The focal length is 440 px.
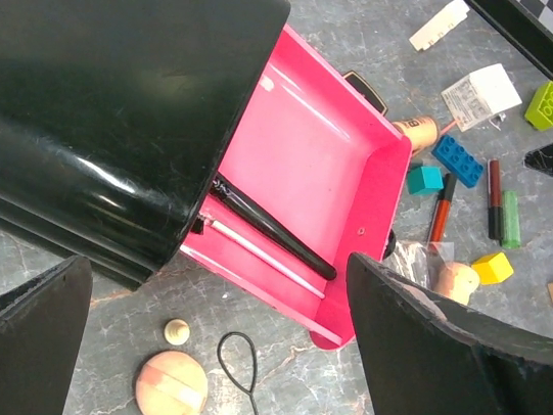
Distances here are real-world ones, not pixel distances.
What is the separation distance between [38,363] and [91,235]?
12.6 centimetres

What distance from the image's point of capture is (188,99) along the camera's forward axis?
0.746 feet

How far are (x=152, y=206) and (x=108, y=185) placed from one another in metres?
0.023

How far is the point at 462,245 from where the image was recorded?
1.733ft

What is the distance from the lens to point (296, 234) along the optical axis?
1.042 ft

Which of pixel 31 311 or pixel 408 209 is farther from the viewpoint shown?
pixel 408 209

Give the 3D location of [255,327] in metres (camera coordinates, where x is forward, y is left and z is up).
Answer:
(0.400, 0.020, -0.109)

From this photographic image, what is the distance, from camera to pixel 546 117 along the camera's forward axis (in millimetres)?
618

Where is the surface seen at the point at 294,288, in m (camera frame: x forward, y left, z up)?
(0.308, -0.012, -0.056)

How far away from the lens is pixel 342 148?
0.360 metres

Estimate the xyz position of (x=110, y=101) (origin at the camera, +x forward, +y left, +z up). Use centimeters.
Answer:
(21.0, 8.2, 5.2)

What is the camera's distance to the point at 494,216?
549 millimetres

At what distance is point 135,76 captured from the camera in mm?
219

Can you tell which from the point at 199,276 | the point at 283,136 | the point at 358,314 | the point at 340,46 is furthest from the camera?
the point at 340,46

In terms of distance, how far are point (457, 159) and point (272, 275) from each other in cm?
34.4

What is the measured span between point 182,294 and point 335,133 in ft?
0.617

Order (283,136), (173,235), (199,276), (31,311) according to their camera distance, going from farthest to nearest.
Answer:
(199,276) > (283,136) > (173,235) > (31,311)

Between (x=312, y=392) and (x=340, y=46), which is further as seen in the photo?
(x=340, y=46)

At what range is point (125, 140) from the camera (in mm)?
209

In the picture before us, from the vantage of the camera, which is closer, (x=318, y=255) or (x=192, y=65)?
(x=192, y=65)

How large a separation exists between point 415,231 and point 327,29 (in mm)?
257

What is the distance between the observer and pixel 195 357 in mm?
372

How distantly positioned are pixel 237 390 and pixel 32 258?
0.207m
